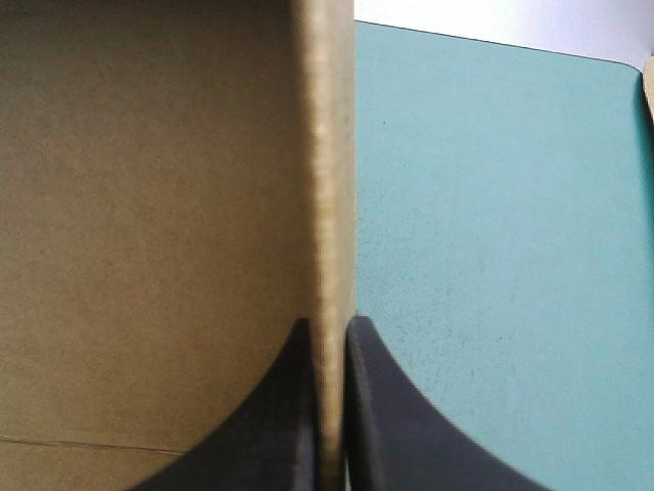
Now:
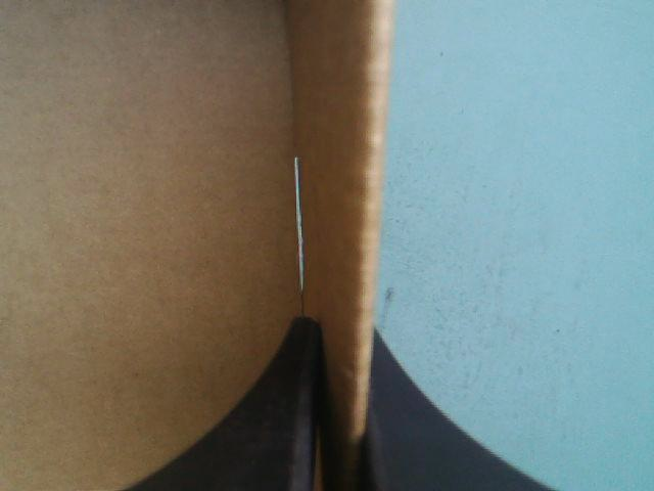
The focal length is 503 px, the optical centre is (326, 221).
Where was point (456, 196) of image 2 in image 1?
[406, 232]
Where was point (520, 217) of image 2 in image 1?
[460, 246]
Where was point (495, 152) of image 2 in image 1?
[434, 196]
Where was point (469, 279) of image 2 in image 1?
[422, 299]
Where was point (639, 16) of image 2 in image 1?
[538, 87]
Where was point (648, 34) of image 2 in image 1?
[547, 100]
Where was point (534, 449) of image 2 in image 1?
[491, 441]
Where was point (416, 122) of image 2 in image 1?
[368, 176]
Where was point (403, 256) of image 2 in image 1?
[365, 283]
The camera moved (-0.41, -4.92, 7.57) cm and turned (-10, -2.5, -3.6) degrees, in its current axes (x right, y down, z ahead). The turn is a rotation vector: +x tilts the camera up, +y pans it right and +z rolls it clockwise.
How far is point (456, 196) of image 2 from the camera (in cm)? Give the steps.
Match in image 1: (406, 232)
Lens distortion: small
Corrected for the turn = (406, 232) rotated by (10, 2.5, 3.6) degrees = (432, 149)
Parallax in y = 149 - 196 = -47 px
Pixels from centre = 149 - 221 = -72 px
Depth = (focal length * move down - pixels from centre * move ahead) / parallax = (503 * (-4.92) - (-72) * 7.57) / (-47) = (-2474.76 - (-545.04)) / (-47) = -1929.72 / (-47) = 41.1 cm
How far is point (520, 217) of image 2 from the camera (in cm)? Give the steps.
Match in image 1: (460, 246)
Lens distortion: small
Corrected for the turn = (460, 246) rotated by (10, 2.5, 3.6) degrees = (486, 167)
Parallax in y = 167 - 217 = -50 px
Pixels from centre = 167 - 221 = -54 px
Depth = (focal length * move down - pixels from centre * move ahead) / parallax = (503 * (-4.92) - (-54) * 7.57) / (-50) = (-2474.76 - (-408.78)) / (-50) = -2065.98 / (-50) = 41.3 cm
